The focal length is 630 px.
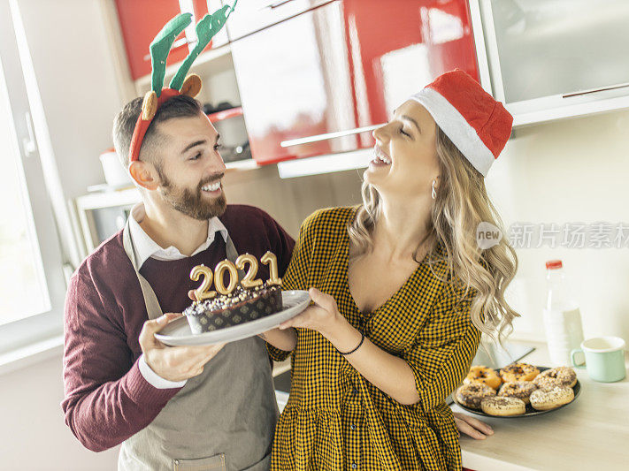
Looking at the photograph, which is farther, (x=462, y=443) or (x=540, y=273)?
(x=540, y=273)

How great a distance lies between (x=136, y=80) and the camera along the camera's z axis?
8.34 ft

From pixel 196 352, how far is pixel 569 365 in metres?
1.11

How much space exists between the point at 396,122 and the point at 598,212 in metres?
0.71

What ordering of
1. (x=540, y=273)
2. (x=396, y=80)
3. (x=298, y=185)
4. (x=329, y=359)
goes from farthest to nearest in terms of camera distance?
(x=298, y=185) → (x=540, y=273) → (x=396, y=80) → (x=329, y=359)

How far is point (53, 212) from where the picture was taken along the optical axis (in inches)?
99.2

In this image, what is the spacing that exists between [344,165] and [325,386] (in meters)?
0.65

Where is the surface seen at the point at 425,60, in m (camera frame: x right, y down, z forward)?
(0.26, -0.40, 1.46)

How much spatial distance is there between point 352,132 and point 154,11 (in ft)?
3.55

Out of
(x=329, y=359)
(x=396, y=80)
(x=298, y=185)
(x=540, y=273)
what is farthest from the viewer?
(x=298, y=185)

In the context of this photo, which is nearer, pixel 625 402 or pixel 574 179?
pixel 625 402

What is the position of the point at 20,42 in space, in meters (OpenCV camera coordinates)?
(-1.11, -0.73, 2.41)

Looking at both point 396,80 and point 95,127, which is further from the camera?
point 95,127

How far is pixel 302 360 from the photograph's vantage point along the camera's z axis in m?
1.31

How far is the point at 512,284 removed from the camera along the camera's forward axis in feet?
6.31

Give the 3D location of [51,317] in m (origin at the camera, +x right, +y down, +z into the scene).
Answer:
(-1.02, 0.32, 2.46)

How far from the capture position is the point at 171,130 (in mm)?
1275

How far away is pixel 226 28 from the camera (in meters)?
1.91

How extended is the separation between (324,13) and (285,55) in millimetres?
182

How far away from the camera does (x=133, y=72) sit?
2540mm

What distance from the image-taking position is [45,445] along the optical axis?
2248 millimetres

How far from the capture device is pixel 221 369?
129cm

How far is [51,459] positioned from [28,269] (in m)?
0.73
